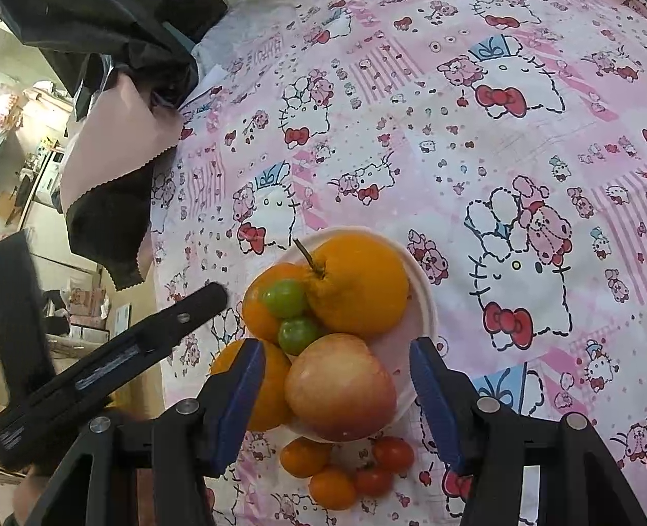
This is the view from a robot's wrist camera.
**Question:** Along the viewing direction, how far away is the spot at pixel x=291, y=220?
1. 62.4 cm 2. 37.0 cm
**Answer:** 2

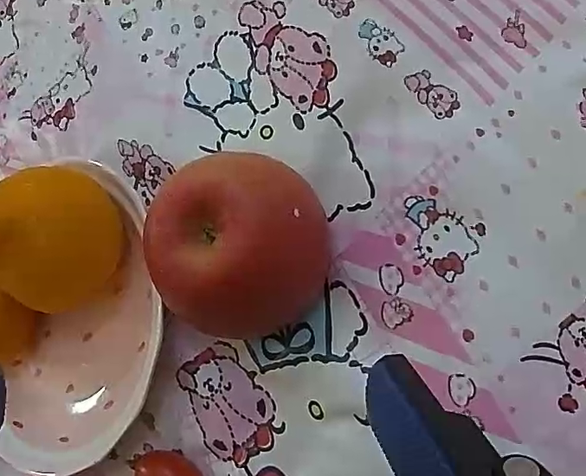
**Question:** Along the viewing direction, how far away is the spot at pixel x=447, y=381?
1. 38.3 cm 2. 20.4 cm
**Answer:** 2

